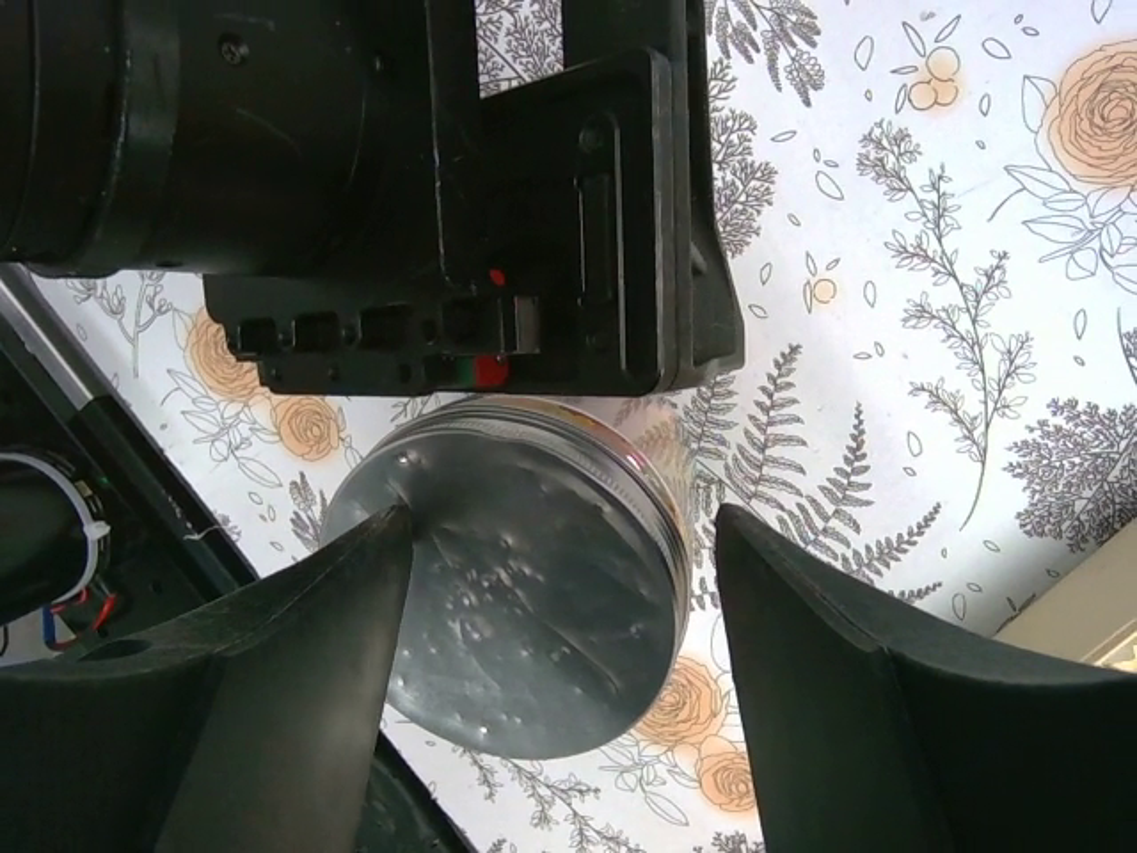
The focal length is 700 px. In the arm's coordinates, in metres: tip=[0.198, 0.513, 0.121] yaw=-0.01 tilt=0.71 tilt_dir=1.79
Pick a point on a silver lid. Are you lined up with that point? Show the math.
Silver lid: at (517, 594)
Where the gripper would land if lowered vertically: (562, 524)
Gap right in the image ≈ -0.009 m
Gap up in the image ≈ -0.014 m
Image right, in the arm's axes = (cos(yaw), sin(yaw)) = (cos(-0.01), sin(-0.01)) = (1.000, -0.010)
Image up, in the arm's axes = (-sin(yaw), cos(yaw)) = (0.010, 1.000)
Move = gap right * image right + gap up * image up = -0.009 * (1.000, -0.010) + (-0.014) * (0.010, 1.000) = (-0.009, -0.014) m
Target = tip + move = (0.198, 0.513) + (-0.009, -0.014) = (0.189, 0.499) m
Distance to move = sqrt((-0.009)^2 + (-0.014)^2) = 0.017 m
Lined up (within 0.02 m)? 0.017 < 0.02, so yes
